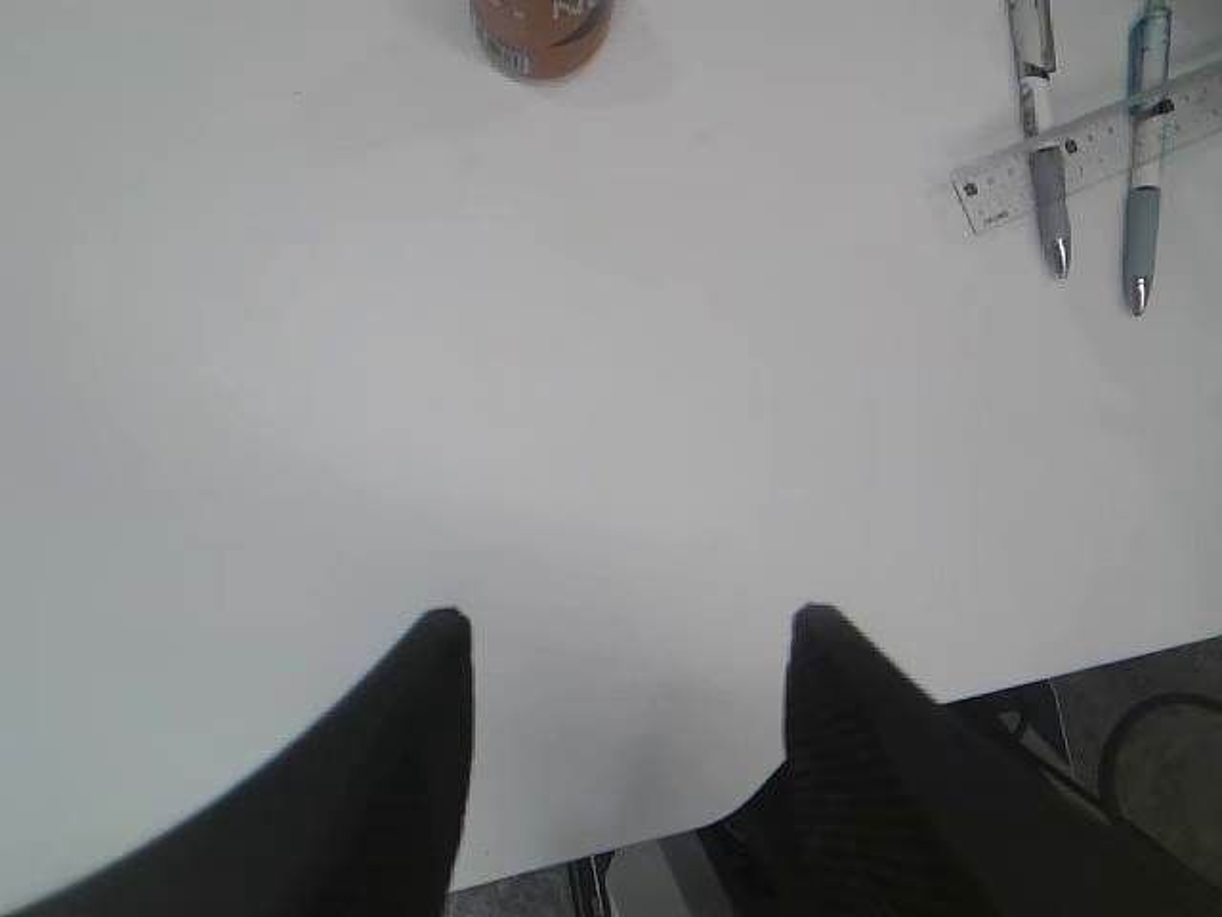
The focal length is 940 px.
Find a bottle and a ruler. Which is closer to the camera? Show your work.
Bottle: pixel (537, 39), depth ~ 35.9 cm
Ruler: pixel (1096, 142), depth ~ 41.7 cm
Comparison: 35.9 < 41.7
Closer to the camera: bottle
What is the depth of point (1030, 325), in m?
0.41
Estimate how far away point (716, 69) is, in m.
0.40
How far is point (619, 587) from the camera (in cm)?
38.5
